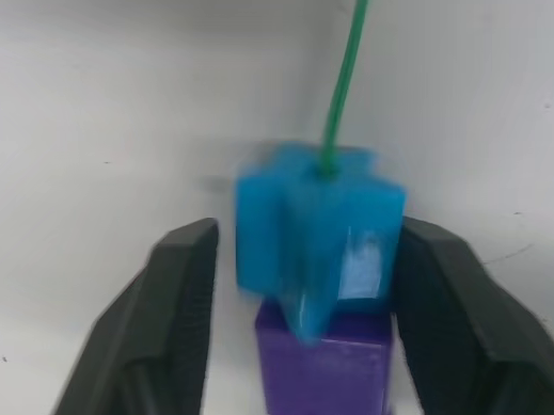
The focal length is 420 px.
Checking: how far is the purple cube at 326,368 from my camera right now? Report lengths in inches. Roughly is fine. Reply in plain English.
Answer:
That's 3 inches.
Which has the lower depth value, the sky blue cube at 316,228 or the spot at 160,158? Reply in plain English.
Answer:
It looks like the sky blue cube at 316,228 is nearer.
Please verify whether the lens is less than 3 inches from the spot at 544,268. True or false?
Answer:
false
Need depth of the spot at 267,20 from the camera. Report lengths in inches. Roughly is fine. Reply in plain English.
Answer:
Roughly 3 inches from the viewpoint.
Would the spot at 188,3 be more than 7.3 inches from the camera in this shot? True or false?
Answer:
false
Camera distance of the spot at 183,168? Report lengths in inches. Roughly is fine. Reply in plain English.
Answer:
It's roughly 4 inches from the lens.
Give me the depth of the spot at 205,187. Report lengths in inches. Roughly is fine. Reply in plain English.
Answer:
It's about 4 inches away.
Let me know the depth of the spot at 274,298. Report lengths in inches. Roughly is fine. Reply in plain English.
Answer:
Roughly 4 inches from the viewpoint.
